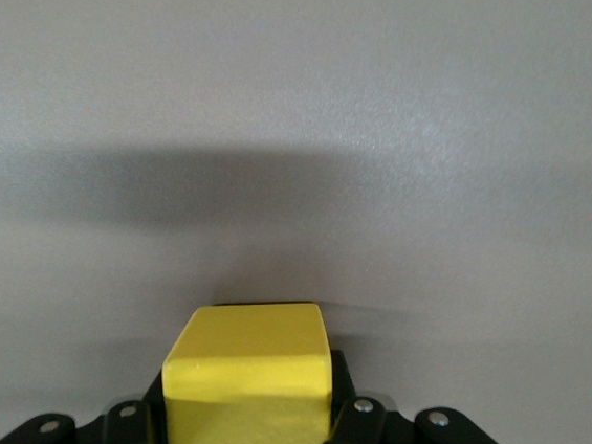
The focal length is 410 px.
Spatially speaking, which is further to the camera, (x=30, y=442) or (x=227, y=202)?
(x=227, y=202)

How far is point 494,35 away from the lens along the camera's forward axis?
15.0 centimetres

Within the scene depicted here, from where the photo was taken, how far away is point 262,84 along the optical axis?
153 mm

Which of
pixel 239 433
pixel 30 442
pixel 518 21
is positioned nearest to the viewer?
pixel 30 442

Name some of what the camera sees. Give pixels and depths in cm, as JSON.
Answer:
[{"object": "cube", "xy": [246, 373], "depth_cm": 11.6}]

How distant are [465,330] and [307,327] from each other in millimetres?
70

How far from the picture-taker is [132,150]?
0.156m

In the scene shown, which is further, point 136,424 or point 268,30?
point 268,30

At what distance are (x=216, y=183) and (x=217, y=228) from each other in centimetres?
1.8

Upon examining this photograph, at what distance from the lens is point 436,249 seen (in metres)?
0.161

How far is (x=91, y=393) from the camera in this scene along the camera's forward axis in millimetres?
169

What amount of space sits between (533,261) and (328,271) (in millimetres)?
81

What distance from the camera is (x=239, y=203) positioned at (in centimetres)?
15.9

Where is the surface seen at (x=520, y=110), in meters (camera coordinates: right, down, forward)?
(0.084, -0.042, 0.154)

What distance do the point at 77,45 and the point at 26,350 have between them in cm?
12.7

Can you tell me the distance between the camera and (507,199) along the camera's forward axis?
158 millimetres

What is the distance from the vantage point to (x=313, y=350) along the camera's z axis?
123mm

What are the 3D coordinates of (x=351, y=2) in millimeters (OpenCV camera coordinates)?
(20, -81, 149)
